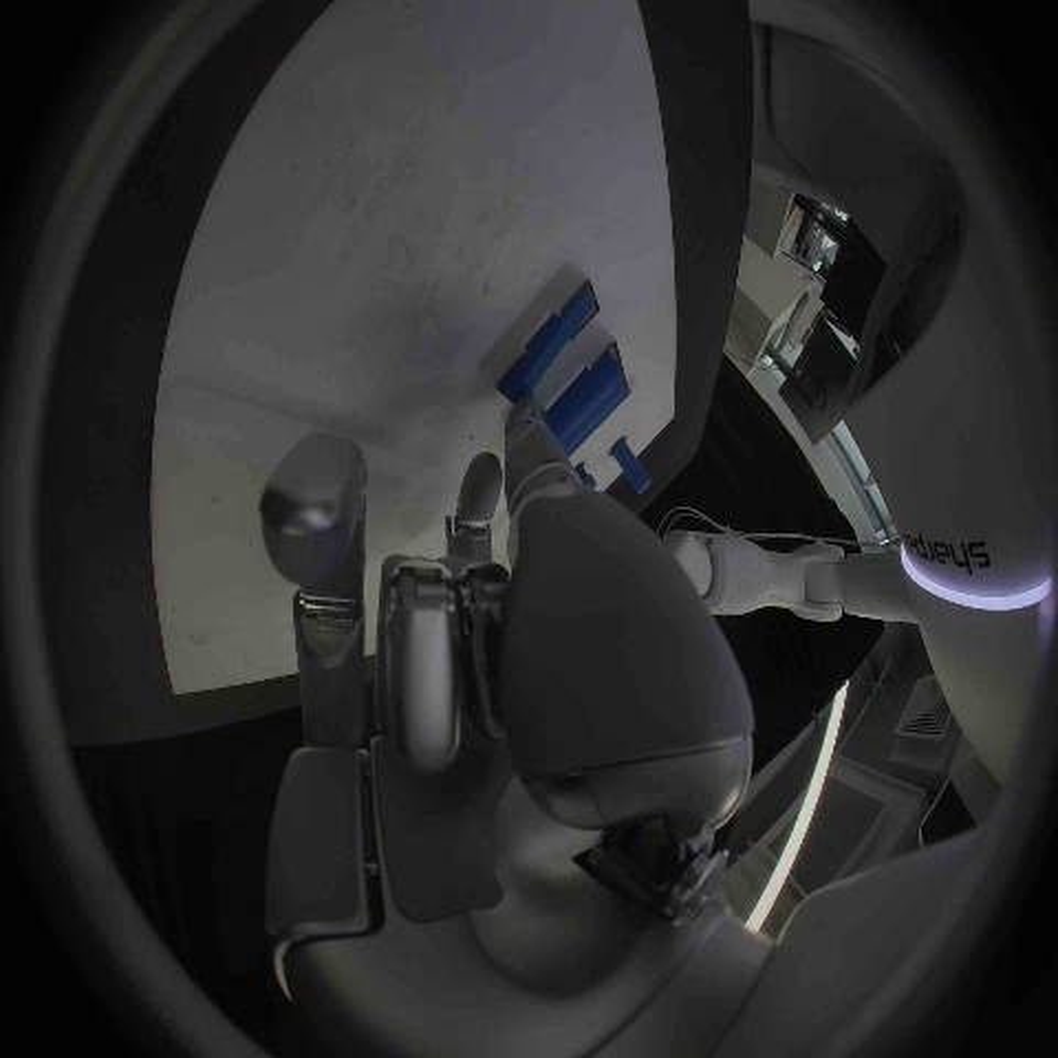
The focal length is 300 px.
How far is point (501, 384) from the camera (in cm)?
13.1
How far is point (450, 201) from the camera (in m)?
0.068
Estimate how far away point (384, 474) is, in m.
0.133
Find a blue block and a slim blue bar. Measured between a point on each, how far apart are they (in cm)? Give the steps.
Blue block: pixel (622, 452), depth ≈ 25.3 cm
Slim blue bar: pixel (541, 351), depth ≈ 12.3 cm
Gap in the image plane ≈ 8.2 cm
Depth gap = 25.3 − 12.3 = 13.0 cm
Distance = √(gap in the image plane² + depth gap²) = √(8.2² + 13.0²) = 15.4 cm
